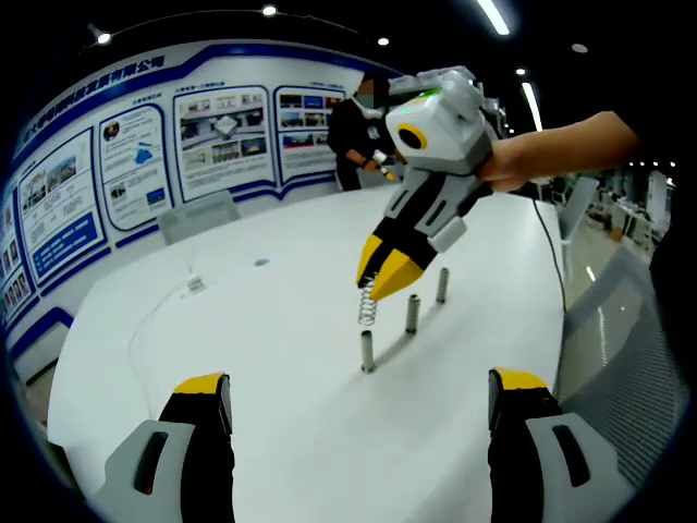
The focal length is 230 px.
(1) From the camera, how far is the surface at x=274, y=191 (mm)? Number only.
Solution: 2172
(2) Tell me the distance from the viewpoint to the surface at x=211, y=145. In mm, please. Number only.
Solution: 1553
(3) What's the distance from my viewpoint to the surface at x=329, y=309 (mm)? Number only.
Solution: 353
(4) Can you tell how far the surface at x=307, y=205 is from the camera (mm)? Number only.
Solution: 1089
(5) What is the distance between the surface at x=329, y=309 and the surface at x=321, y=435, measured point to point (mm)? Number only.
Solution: 200
